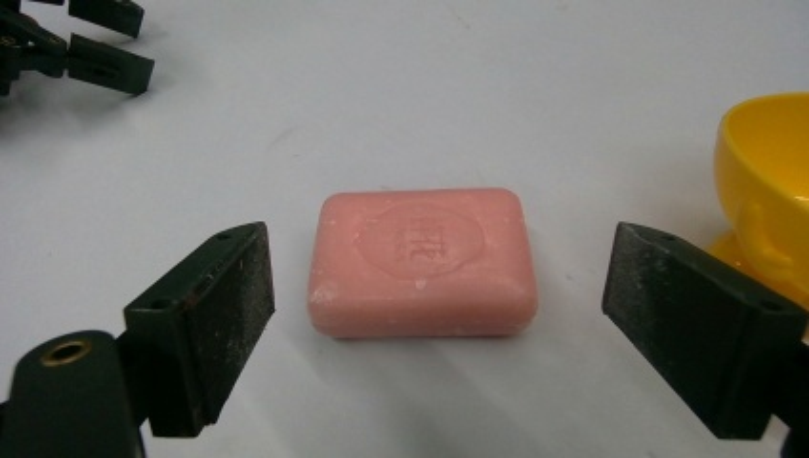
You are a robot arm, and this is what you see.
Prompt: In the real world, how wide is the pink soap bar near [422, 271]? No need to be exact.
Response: The pink soap bar near [422, 271]: about 0.05 m.

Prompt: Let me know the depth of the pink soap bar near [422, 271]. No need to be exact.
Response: I'd say 0.14 m.

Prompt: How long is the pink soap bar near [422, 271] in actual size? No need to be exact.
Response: 0.07 m.

